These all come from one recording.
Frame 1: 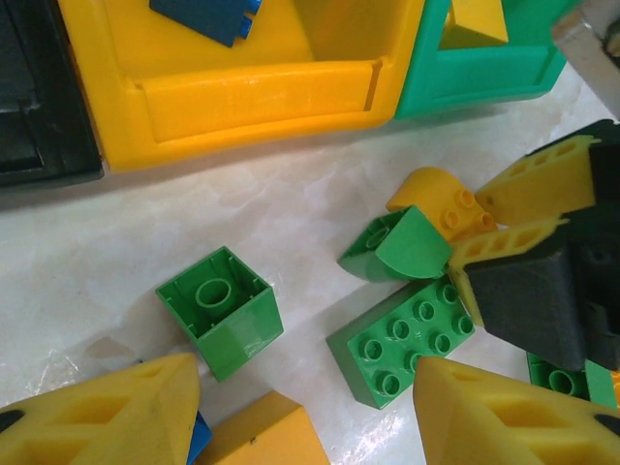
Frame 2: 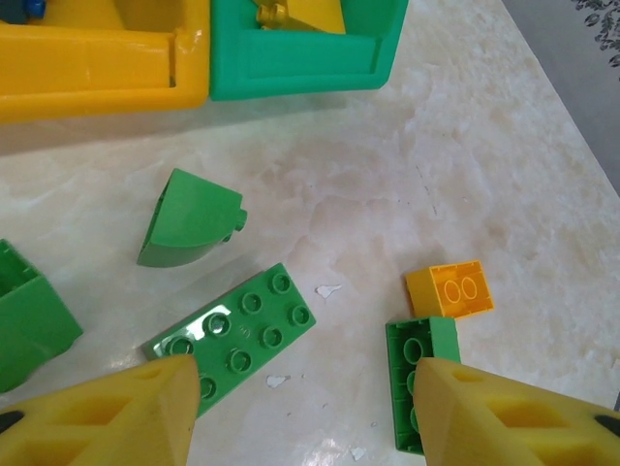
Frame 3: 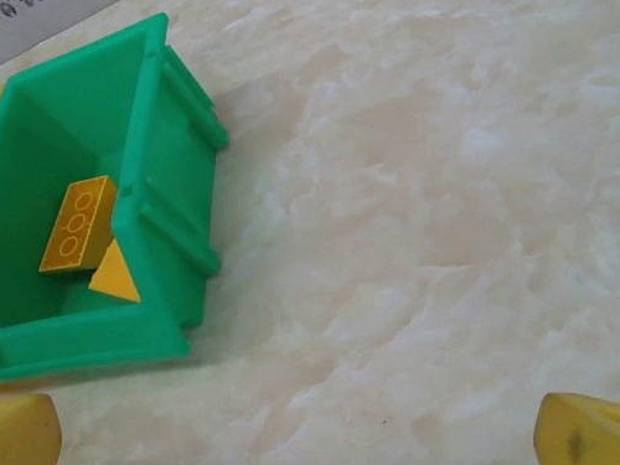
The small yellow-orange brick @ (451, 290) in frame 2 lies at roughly 221 mm from the camera.
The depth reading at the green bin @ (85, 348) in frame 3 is 227 mm.
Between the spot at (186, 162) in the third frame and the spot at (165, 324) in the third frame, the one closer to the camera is the spot at (165, 324) in the third frame.
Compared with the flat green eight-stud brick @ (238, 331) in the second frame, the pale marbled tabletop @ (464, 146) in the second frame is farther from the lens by 162 mm.
